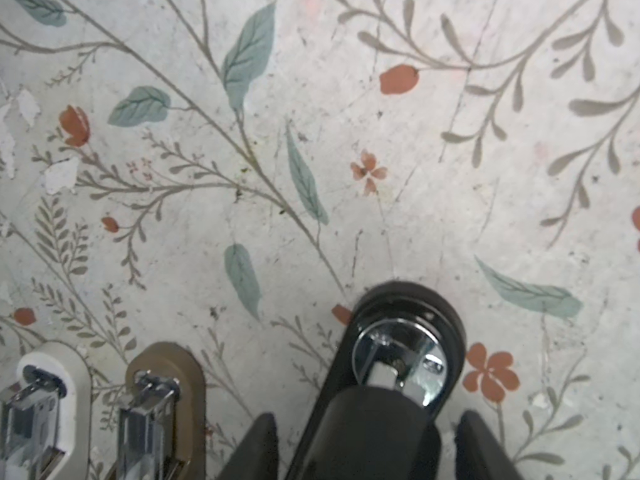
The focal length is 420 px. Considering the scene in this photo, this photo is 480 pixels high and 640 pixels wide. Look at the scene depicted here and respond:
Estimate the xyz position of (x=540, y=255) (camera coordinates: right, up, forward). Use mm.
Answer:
(63, -4, 115)

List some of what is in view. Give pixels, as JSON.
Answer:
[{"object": "black stapler", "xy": [390, 373]}]

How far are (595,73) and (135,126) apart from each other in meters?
0.136

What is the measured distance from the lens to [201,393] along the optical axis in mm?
167

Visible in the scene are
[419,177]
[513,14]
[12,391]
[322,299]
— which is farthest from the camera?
[12,391]

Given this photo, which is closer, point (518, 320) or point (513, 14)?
point (513, 14)

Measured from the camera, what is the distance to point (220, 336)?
6.24 inches

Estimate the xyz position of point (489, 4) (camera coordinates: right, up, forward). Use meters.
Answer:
(0.043, 0.056, 0.099)

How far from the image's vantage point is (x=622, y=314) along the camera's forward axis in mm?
113

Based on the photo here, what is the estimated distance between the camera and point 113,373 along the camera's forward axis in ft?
0.590

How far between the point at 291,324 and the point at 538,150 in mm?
93

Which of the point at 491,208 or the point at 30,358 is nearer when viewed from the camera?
the point at 491,208

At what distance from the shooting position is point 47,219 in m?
0.165

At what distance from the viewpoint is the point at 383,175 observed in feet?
0.398

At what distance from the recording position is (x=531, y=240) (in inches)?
4.50

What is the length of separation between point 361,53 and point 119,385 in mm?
151

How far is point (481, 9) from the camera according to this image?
100 mm

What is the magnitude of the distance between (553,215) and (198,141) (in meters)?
0.108
